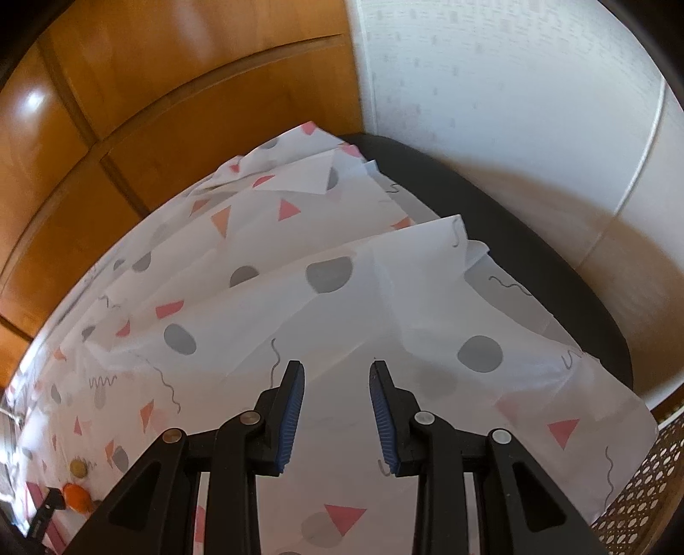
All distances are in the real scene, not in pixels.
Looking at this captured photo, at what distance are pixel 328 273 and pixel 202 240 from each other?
166mm

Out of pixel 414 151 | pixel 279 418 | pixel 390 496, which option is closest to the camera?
pixel 279 418

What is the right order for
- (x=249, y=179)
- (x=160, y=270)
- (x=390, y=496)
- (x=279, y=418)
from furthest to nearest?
1. (x=249, y=179)
2. (x=160, y=270)
3. (x=390, y=496)
4. (x=279, y=418)

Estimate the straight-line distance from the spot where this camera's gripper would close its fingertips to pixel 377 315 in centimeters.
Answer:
5.8

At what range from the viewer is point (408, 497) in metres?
0.133

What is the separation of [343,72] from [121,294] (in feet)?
1.466

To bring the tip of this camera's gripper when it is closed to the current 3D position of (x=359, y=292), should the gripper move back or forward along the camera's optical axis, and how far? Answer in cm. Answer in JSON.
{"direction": "forward", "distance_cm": 4.0}

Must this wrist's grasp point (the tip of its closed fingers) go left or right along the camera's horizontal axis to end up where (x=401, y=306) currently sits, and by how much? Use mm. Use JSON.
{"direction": "right", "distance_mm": 40}

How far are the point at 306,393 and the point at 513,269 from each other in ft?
0.706

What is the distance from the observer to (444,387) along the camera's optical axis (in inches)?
6.54

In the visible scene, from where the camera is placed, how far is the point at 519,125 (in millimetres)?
183

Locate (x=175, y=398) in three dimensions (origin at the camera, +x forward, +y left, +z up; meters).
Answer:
(0.190, 0.144, -0.090)

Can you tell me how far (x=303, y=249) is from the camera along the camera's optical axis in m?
0.247

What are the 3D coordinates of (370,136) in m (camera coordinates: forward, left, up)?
(0.371, -0.055, 0.267)

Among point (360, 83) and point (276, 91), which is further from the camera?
point (360, 83)

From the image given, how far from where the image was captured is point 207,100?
0.784ft

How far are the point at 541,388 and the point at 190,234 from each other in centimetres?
34.9

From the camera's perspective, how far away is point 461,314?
6.51 inches

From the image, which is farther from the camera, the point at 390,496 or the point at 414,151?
the point at 414,151

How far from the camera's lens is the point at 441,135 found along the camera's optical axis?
0.289m

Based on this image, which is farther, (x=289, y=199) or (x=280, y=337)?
(x=289, y=199)

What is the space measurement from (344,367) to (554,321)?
0.190m

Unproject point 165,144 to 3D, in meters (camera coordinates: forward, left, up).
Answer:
(0.248, 0.227, 0.205)

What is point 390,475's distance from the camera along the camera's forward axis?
0.471 ft

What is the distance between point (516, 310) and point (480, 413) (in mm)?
95

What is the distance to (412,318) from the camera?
6.29 inches

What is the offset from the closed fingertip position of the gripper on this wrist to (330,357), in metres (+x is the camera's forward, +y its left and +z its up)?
(0.057, 0.006, -0.007)
